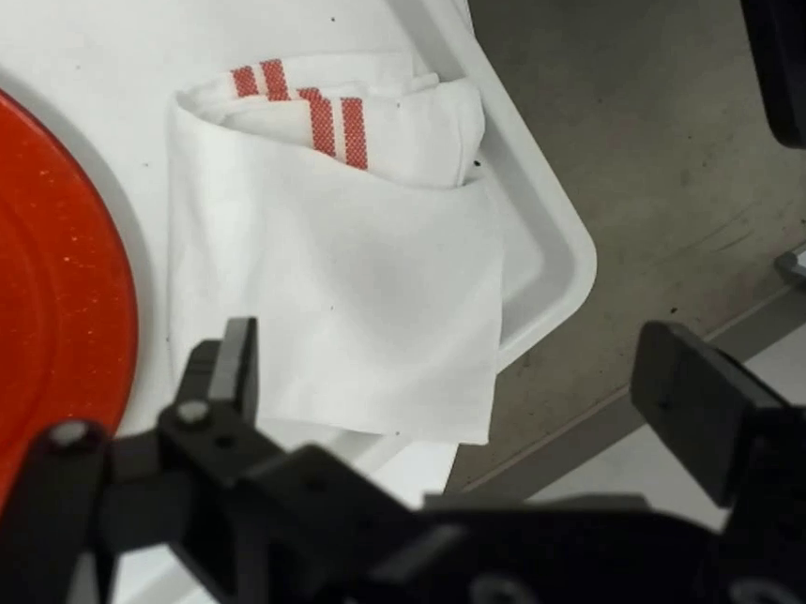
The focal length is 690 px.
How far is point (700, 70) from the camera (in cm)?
122.7
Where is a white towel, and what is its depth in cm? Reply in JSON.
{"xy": [336, 241], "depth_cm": 33.3}
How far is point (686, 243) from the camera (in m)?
1.317
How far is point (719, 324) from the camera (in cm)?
139.9
